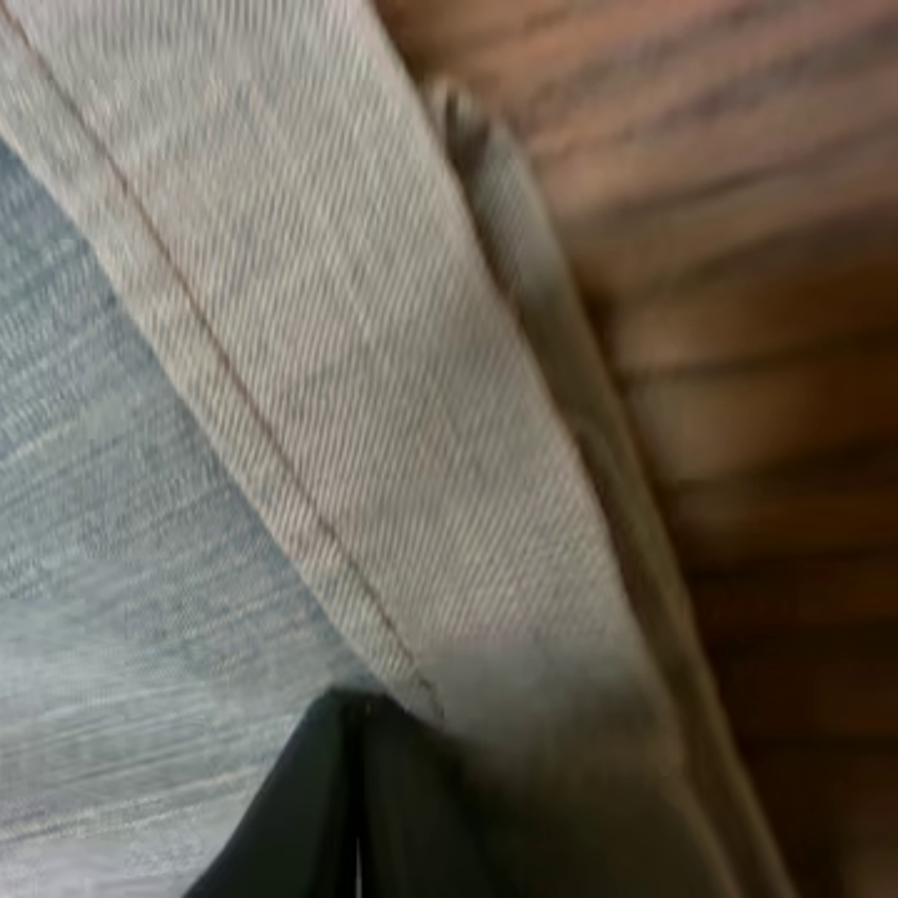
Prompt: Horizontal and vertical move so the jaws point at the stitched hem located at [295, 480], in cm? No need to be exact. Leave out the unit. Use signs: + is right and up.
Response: [-1, 3]

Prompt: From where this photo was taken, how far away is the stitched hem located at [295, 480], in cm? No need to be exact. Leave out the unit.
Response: 9

